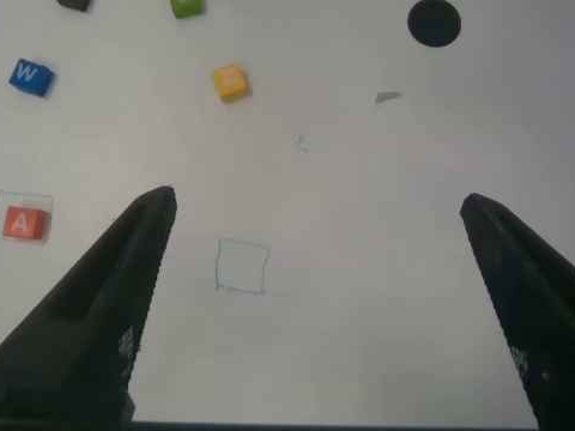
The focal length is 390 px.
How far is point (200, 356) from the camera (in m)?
0.376
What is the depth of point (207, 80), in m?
0.414
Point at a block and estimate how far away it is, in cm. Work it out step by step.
Location: (31, 76)
Endpoints: (25, 91), (37, 65)
Apparent size = √((37 − 25)² + (91 − 65)²) = 29 px
Real size ≈ 3.0 cm
Distance = focal length × real size ÷ apparent size = 390 × 3.0 ÷ 29 = 40.3 cm
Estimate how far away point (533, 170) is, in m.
0.404
